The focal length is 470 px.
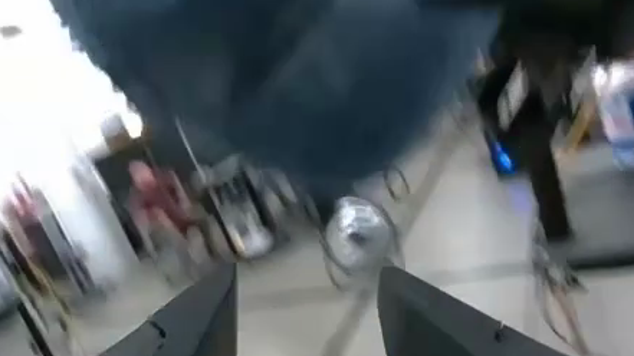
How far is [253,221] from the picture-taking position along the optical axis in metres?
4.91

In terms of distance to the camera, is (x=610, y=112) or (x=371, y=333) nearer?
(x=610, y=112)

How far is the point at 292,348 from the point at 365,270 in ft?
2.94

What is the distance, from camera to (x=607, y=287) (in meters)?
2.39

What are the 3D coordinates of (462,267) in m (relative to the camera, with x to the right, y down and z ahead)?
(0.957, 0.603, 3.174)

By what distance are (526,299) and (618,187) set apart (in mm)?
1778

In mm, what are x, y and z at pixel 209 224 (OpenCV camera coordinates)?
(-1155, 498, 4857)

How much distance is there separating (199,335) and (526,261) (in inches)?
127.32

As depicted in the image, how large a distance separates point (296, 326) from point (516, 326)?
137.4 centimetres

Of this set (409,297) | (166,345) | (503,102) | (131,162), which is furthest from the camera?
(131,162)

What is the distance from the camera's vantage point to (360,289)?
3.34m

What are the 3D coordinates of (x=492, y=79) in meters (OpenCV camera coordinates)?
(0.105, -0.059, 0.296)

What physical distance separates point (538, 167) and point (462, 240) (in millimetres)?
2797

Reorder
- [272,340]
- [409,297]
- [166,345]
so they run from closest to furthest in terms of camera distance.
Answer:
[166,345], [409,297], [272,340]

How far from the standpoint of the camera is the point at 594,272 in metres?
0.85

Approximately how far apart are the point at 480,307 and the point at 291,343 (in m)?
1.17

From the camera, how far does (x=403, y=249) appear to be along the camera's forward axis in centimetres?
376.8

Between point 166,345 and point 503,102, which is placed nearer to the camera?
point 166,345

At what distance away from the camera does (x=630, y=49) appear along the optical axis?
22.8 cm

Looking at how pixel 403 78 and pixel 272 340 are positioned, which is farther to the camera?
pixel 272 340

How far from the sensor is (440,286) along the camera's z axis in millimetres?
3046

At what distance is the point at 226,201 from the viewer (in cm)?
488.5

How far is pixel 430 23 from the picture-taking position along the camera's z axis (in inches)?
8.67
